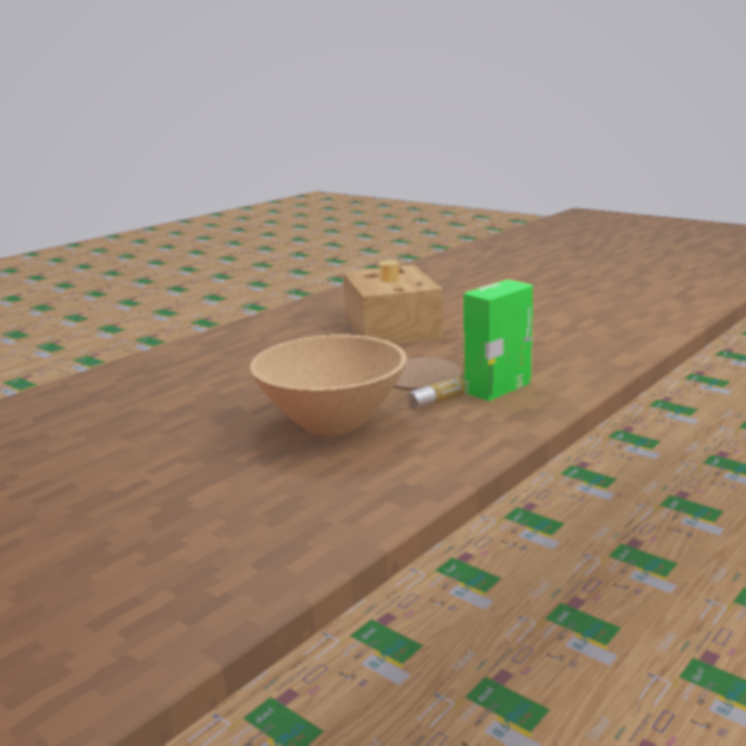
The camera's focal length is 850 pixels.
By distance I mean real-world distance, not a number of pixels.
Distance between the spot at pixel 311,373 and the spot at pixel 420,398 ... 12.8 centimeters
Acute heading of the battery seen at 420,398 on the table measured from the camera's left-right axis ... 35°
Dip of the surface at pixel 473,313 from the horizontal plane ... 90°
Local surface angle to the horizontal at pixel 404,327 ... 90°
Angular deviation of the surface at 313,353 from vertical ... 27°
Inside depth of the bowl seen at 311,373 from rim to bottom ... 6.7 centimeters
